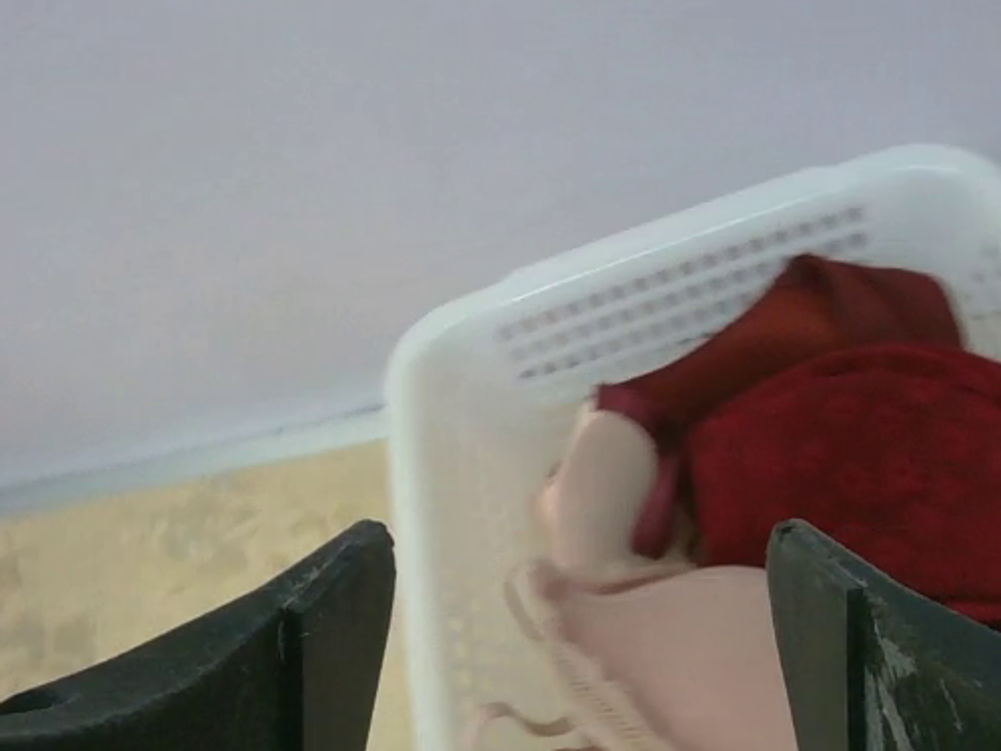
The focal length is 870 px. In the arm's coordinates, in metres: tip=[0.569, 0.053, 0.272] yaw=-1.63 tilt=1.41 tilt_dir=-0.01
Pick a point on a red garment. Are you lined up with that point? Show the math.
Red garment: at (881, 443)
Spot straight below the gripper: (708, 707)
Error right in the picture ≈ 0.066 m
Error up in the picture ≈ 0.097 m
Picture right, in the arm's axes = (cos(yaw), sin(yaw)) = (cos(-1.63), sin(-1.63)) = (-0.059, -0.998)
Picture up, in the arm's axes = (-sin(yaw), cos(yaw)) = (0.998, -0.059)
Move = error right * picture right + error up * picture up = 0.066 * (-0.059, -0.998) + 0.097 * (0.998, -0.059) = (0.093, -0.072) m
New position = tip + move = (0.569, 0.053) + (0.093, -0.072) = (0.662, -0.019) m
Length of the move = sqrt(0.093^2 + (-0.072)^2) = 0.118 m
Lined up (within 0.02 m)? 0.118 >= 0.02, so no
